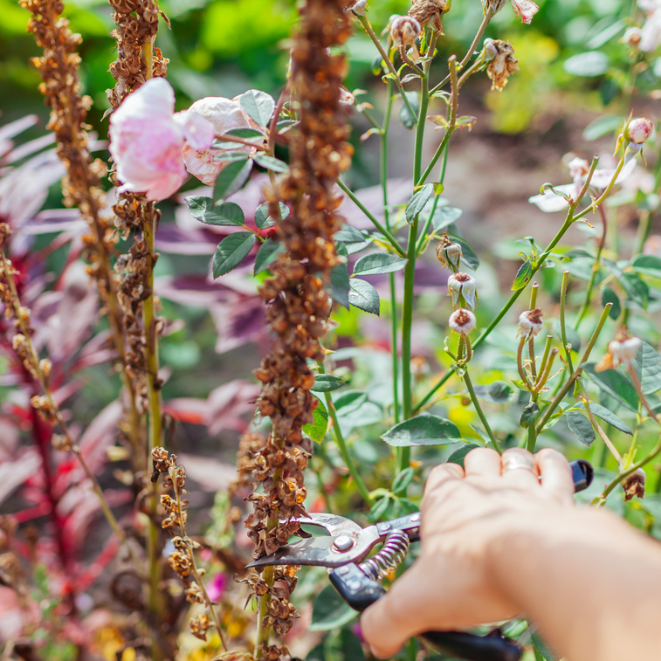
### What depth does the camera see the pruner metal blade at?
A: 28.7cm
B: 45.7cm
B

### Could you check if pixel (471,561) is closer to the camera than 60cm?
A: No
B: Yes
B

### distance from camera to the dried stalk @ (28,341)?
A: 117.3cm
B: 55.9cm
B

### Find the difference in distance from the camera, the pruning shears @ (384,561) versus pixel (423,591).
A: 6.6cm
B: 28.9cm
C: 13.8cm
A

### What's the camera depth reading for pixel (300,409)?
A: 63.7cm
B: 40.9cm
B

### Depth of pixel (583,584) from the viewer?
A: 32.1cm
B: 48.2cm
A

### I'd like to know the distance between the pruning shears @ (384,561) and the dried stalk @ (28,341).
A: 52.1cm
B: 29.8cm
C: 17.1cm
B

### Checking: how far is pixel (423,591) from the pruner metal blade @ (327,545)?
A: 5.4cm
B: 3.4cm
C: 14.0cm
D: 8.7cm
D

